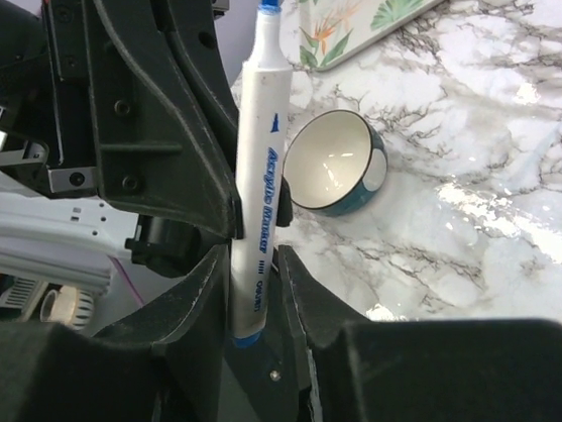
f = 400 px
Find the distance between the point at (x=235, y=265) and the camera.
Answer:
~12 cm
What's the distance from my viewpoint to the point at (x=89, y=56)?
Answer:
~14 cm
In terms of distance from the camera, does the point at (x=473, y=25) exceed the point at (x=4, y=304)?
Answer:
nope
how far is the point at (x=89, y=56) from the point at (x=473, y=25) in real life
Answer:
~41 cm
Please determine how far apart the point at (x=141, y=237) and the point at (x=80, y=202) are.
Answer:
~8 cm
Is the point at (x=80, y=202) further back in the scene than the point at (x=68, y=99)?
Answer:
yep
